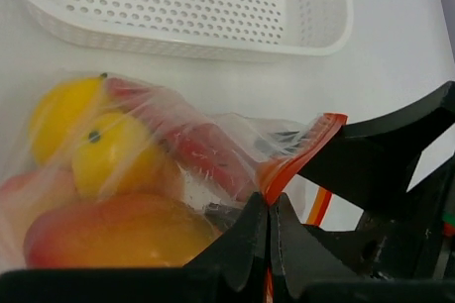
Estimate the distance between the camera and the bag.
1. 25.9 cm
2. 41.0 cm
1.
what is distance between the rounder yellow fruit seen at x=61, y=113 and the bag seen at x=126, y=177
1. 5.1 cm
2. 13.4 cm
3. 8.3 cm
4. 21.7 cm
3.
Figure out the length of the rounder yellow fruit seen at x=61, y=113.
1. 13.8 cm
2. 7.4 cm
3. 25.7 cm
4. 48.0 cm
2.
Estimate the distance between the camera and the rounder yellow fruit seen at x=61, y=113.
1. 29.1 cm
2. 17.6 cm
1.
